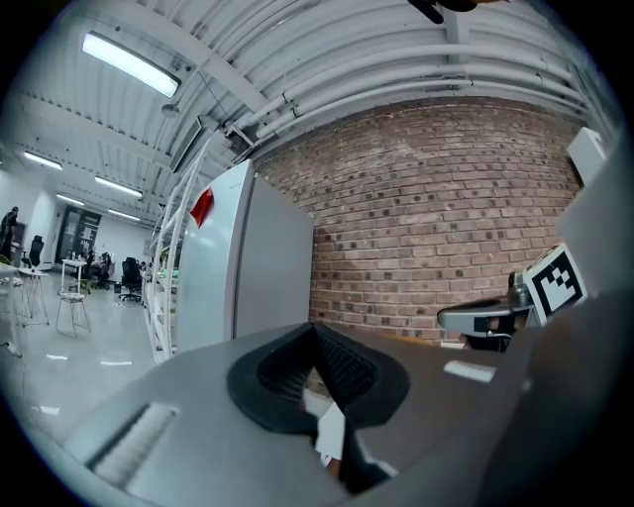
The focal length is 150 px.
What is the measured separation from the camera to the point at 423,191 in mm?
708

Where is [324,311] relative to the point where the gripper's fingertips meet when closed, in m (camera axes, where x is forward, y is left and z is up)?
(0.746, -0.052, -0.323)

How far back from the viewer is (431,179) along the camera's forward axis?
0.691m

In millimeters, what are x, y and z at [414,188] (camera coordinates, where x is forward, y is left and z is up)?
(735, -579, 351)

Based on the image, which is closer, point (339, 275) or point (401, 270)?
point (401, 270)

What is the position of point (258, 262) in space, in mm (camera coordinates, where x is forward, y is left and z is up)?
(515, 203, -50)

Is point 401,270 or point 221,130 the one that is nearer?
point 401,270

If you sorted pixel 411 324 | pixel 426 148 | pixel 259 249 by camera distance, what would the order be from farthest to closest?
pixel 426 148 → pixel 411 324 → pixel 259 249

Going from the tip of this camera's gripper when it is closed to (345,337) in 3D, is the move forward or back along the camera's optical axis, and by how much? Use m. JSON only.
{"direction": "back", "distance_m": 0.025}

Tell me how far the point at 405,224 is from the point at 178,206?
234.5 centimetres

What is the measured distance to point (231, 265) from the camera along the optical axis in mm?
410

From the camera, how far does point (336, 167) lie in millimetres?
1031

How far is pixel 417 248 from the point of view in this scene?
681 mm

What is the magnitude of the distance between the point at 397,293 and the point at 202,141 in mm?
2522

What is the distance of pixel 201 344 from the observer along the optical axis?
39.9 cm

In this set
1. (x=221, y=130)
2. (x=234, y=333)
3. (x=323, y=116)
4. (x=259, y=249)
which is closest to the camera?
(x=234, y=333)

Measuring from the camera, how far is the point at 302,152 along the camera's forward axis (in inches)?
49.49

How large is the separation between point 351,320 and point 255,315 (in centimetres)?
52.9

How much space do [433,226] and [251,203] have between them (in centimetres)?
86.4

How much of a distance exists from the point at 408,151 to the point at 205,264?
1.268 m

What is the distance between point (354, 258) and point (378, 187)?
47.0 centimetres

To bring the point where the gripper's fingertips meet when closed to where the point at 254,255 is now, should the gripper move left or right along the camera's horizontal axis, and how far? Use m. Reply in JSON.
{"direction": "left", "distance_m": 0.219}

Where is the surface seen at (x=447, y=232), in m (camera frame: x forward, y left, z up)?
(0.616, -0.682, 0.087)

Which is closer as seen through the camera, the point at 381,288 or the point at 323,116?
the point at 381,288

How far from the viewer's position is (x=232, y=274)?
0.411m

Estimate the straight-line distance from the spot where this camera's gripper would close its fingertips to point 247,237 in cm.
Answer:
44.5

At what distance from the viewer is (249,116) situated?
111.4 centimetres
